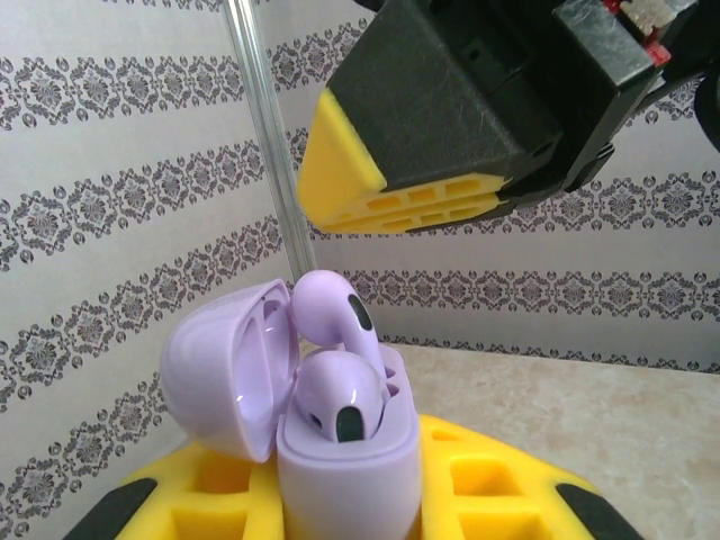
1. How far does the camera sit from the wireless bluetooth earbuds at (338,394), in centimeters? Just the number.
6.1
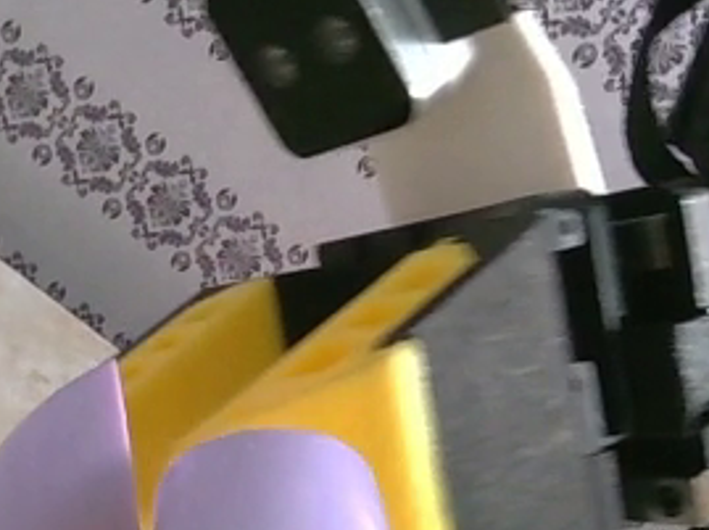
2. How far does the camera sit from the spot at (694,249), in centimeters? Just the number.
17.9
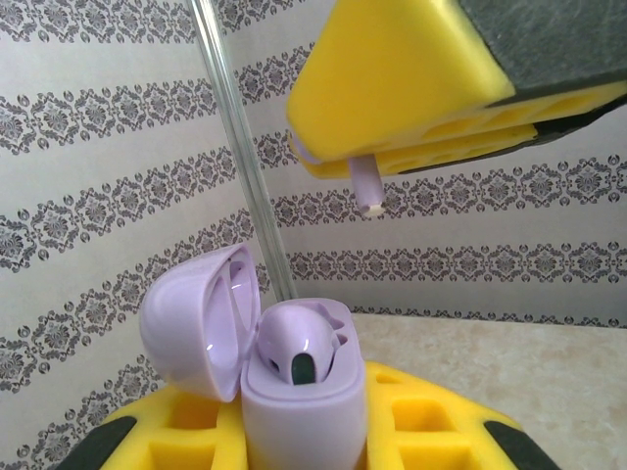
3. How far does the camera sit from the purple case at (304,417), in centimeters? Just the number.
6.3
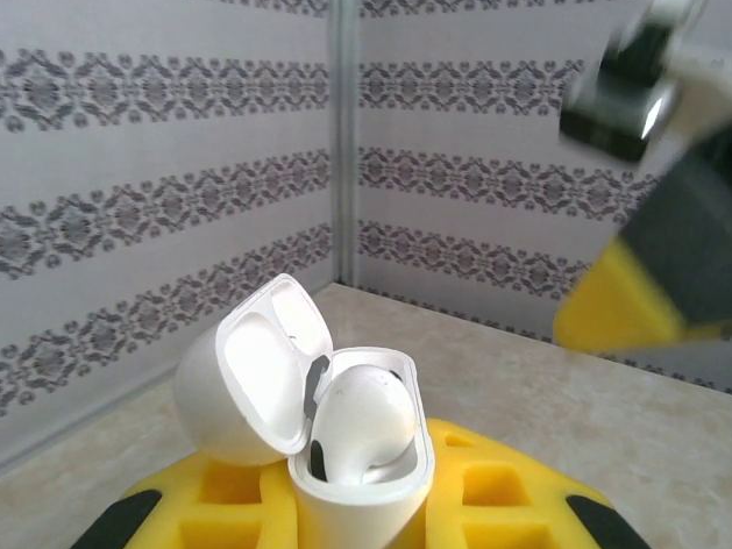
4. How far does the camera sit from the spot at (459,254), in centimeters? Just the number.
76.6
